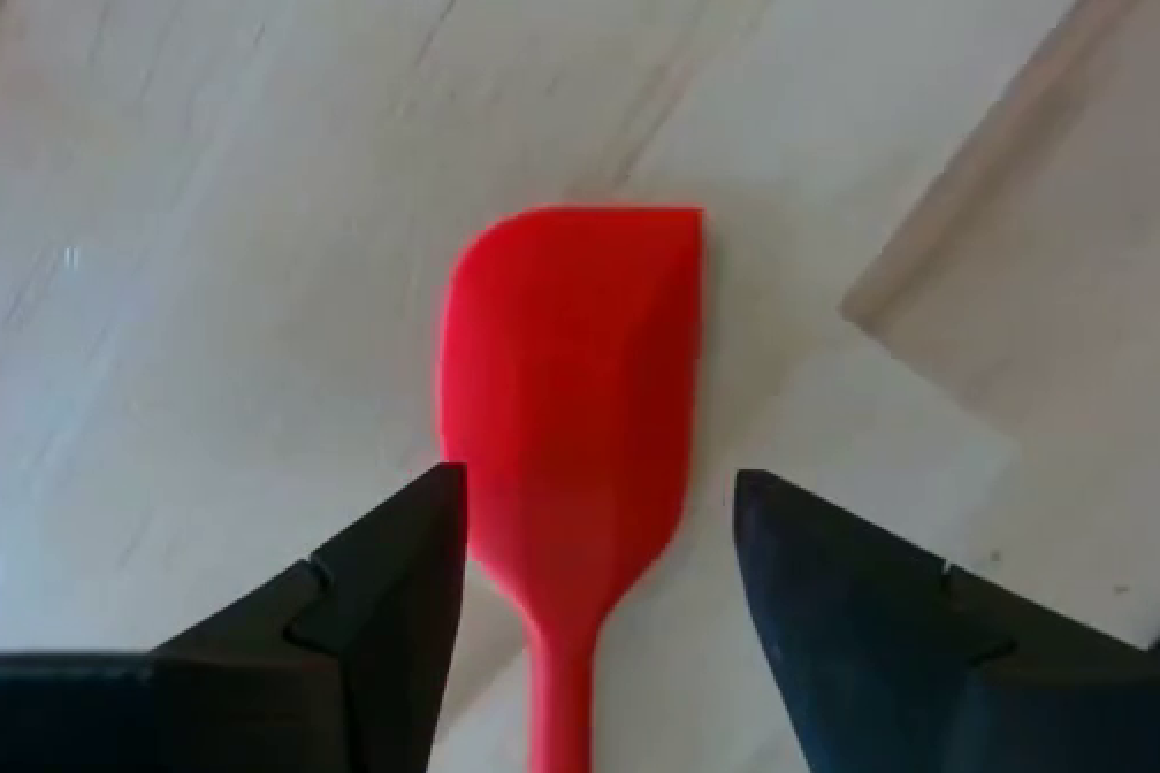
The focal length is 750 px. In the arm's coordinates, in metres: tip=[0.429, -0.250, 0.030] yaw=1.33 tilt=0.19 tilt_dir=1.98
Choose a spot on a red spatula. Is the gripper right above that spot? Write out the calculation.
Red spatula: pixel (574, 415)
Spot straight below the gripper: (588, 490)
Gap right in the image ≈ -0.003 m
Gap up in the image ≈ 0.013 m
Image right, in the arm's axes = (cos(yaw), sin(yaw)) = (cos(1.33), sin(1.33)) = (0.238, 0.971)
Image up, in the arm's axes = (-sin(yaw), cos(yaw)) = (-0.971, 0.238)
Move = gap right × image right + gap up × image up = -0.003 × (0.238, 0.971) + 0.013 × (-0.971, 0.238) = (-0.013, 0.000) m
New position = tip + move = (0.429, -0.250) + (-0.013, 0.000) = (0.416, -0.250) m
Distance to move = √((-0.013)² + 0.000²) = 0.013 m
Lined up (within 0.02 m)? 0.013 < 0.02, so yes
